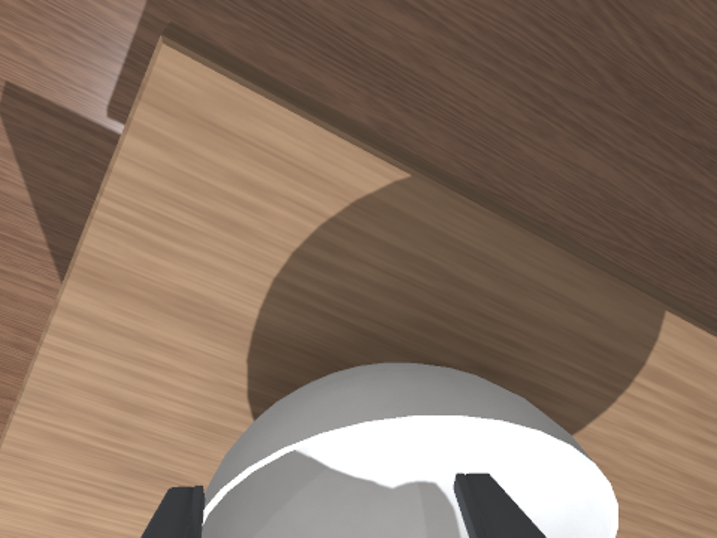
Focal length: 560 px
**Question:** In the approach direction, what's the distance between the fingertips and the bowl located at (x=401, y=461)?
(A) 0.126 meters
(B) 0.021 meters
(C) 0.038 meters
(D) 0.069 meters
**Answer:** A

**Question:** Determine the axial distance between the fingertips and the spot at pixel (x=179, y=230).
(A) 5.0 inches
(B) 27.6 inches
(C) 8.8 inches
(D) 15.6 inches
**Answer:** A

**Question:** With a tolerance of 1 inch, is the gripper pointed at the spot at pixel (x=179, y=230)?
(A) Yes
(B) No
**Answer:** B

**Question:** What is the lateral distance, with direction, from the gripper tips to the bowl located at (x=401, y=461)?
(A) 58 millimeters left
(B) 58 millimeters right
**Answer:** B

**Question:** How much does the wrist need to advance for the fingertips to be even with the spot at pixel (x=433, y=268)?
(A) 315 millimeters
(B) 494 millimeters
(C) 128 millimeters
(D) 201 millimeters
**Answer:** C

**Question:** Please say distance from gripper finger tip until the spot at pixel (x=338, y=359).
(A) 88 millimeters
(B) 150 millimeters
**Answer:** B

